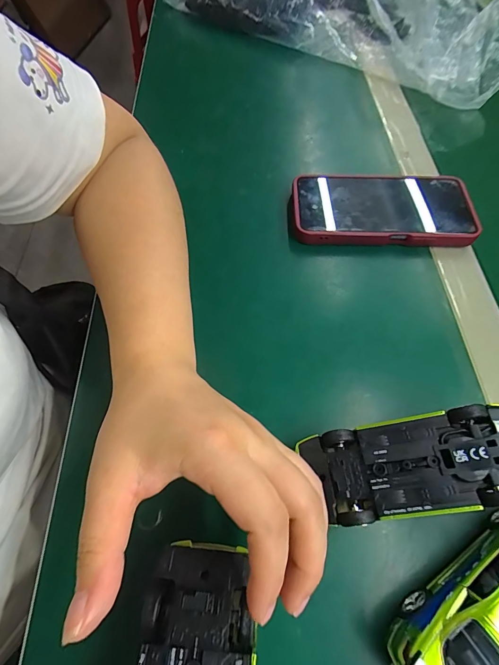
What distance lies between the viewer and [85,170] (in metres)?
0.237

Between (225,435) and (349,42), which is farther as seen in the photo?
(349,42)

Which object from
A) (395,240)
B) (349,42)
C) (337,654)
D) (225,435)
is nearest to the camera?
(225,435)

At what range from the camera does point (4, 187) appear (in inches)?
8.34

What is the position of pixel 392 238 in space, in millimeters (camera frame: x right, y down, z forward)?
(128, -84, 306)

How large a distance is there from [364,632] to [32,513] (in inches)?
9.79

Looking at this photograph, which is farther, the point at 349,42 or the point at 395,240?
the point at 349,42

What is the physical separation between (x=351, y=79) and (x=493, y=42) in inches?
6.40

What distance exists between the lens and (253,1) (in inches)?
19.33

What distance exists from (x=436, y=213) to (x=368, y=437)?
8.94 inches

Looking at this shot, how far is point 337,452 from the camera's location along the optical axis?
0.213m

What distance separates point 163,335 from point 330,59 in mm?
492

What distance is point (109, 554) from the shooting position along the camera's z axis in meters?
0.136

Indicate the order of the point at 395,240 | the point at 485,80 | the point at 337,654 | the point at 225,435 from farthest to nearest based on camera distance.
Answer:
the point at 485,80
the point at 395,240
the point at 337,654
the point at 225,435

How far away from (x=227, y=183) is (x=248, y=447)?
0.933ft

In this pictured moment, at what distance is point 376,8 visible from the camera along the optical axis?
17.40 inches

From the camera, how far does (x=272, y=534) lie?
0.438 ft

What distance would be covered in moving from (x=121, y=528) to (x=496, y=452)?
19.2 centimetres

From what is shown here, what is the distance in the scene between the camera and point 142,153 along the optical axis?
0.914ft

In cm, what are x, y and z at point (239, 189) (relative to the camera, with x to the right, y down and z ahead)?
(-1.0, -14.4, 34.5)

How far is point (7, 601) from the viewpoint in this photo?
0.252m

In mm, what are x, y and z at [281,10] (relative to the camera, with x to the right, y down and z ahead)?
(46, -454, 482)

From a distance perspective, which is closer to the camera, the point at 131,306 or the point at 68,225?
the point at 131,306
